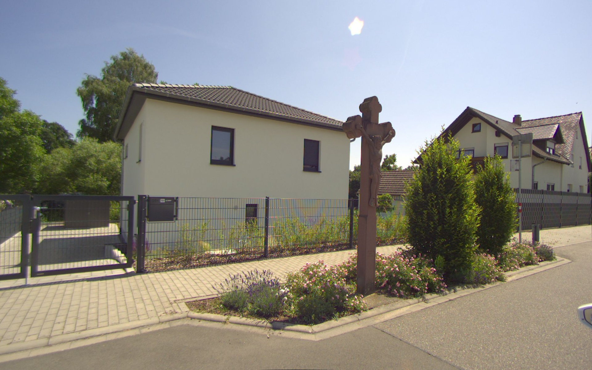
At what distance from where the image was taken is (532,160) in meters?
22.4

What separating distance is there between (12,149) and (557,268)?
3509 cm

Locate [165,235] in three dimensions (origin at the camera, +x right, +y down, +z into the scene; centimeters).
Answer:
(-454, 158, 1035)

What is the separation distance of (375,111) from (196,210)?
8154mm

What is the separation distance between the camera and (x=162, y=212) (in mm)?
5413

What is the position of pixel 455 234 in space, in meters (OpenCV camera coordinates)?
(2.94, 0.84, 5.68)

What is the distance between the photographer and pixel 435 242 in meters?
5.61

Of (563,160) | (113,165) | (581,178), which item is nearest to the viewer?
(563,160)

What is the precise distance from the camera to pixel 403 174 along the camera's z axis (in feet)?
110

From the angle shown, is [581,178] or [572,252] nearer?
[572,252]

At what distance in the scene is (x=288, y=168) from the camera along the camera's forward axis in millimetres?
13041

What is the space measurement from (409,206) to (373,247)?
2428 millimetres

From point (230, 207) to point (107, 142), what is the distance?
26.5 meters

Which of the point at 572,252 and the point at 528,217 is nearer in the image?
the point at 572,252

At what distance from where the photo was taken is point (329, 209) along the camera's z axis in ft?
47.0

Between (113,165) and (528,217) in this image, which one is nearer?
(528,217)

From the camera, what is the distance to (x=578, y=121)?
1135 inches

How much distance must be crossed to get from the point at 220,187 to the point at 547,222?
1636cm

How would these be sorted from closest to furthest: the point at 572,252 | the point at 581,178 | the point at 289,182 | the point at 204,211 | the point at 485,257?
the point at 485,257 → the point at 572,252 → the point at 204,211 → the point at 289,182 → the point at 581,178

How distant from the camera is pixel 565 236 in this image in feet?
39.7

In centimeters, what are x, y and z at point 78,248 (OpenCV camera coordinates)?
(-1022, 276, 1410)

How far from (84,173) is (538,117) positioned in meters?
44.2

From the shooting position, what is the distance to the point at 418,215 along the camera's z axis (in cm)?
594
